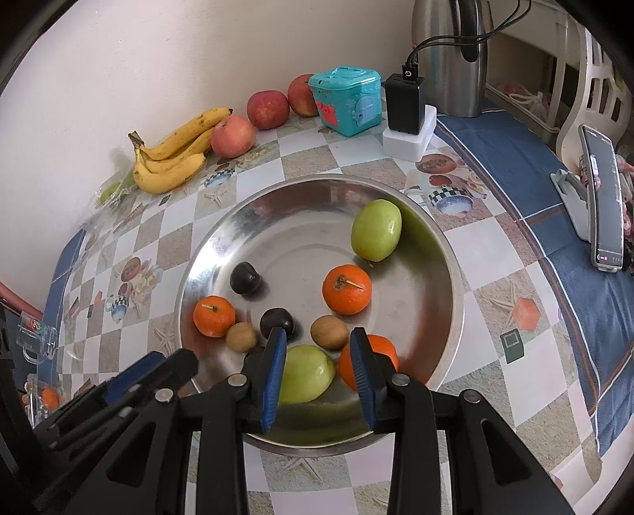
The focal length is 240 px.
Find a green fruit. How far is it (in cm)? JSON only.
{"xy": [377, 224], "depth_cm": 17.7}
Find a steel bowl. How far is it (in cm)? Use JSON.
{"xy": [291, 229], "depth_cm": 23.8}
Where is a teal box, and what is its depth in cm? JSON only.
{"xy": [346, 93], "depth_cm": 23.5}
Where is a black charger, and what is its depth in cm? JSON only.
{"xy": [403, 88], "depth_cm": 18.2}
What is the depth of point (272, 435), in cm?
13.4
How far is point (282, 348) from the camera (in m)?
0.11
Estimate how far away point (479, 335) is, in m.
0.15
